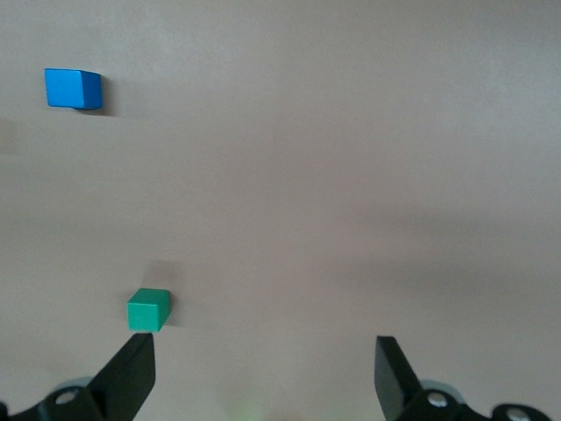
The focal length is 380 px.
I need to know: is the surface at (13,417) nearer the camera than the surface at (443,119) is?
yes

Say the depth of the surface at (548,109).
533mm

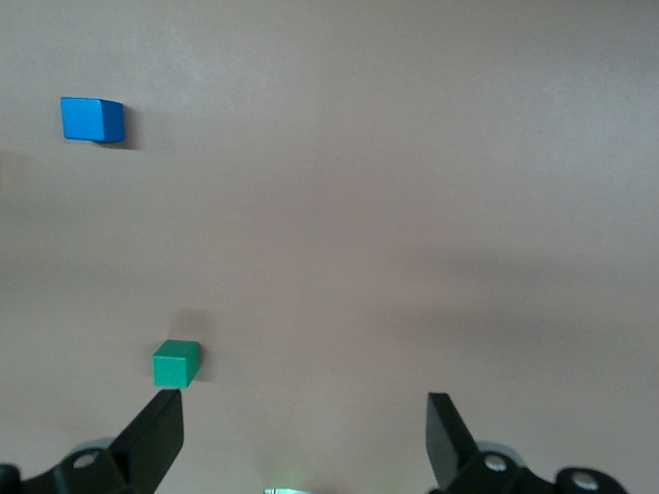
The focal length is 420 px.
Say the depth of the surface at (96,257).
602mm

